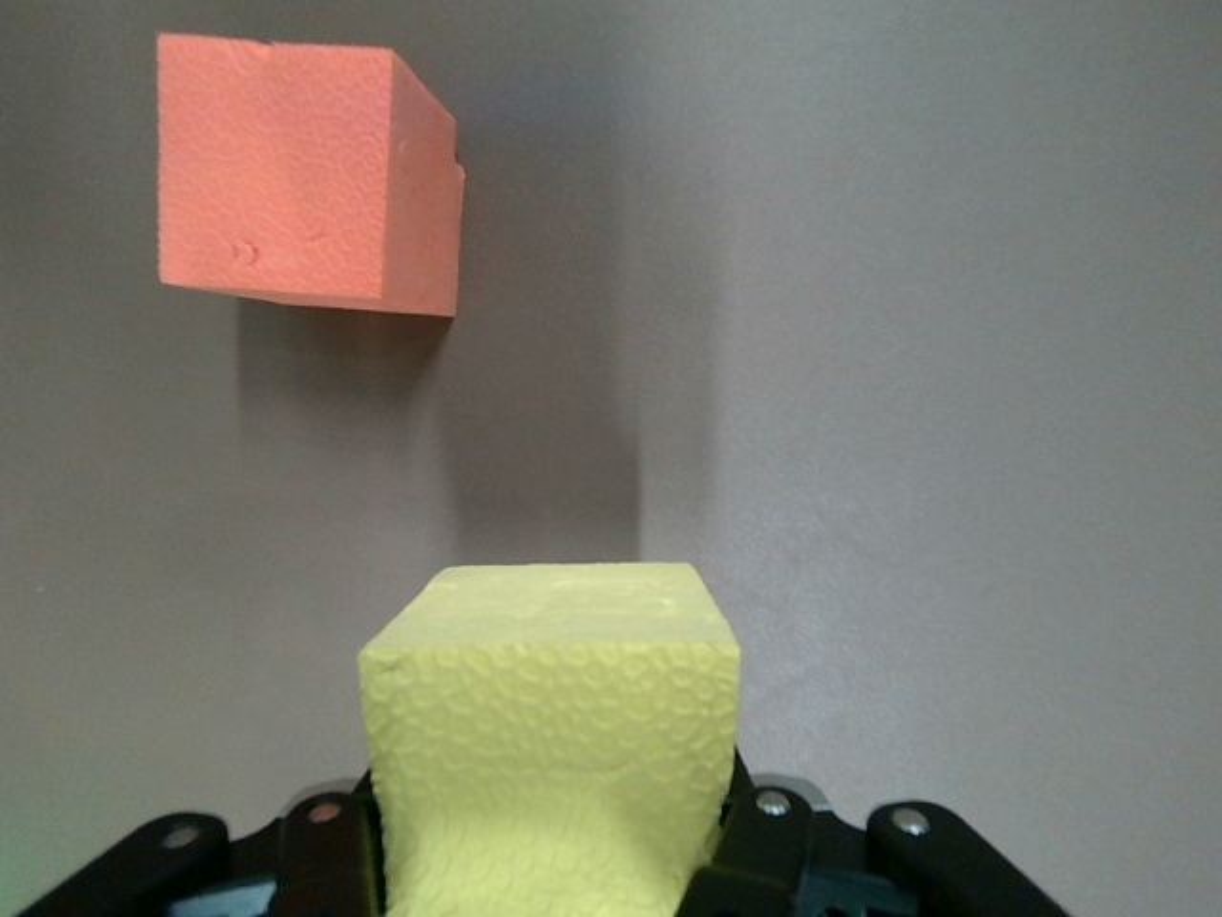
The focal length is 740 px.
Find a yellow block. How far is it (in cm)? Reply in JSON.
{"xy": [548, 702], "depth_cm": 10.8}
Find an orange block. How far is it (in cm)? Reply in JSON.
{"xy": [312, 176], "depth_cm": 17.6}
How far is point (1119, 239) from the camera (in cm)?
22.4
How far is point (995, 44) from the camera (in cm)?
21.9
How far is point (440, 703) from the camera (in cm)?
10.7
